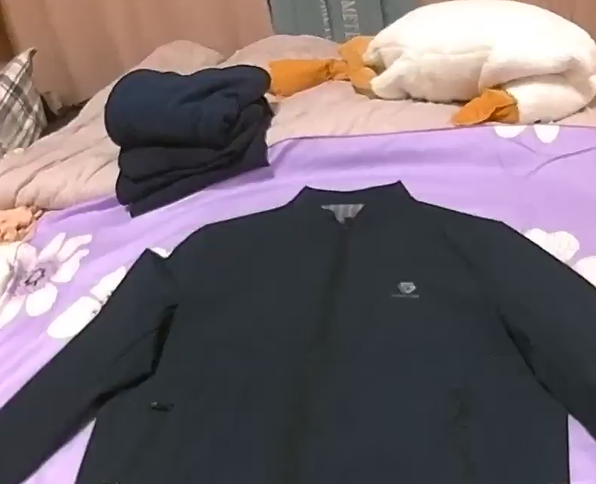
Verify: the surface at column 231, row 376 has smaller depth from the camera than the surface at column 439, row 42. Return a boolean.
True

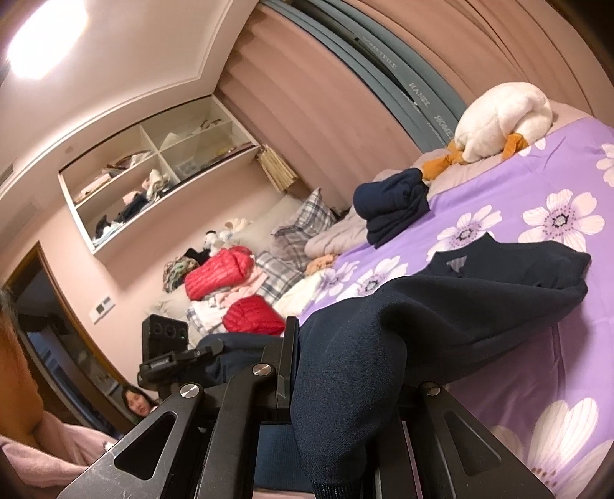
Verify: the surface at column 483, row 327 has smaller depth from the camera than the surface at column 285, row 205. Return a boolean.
True

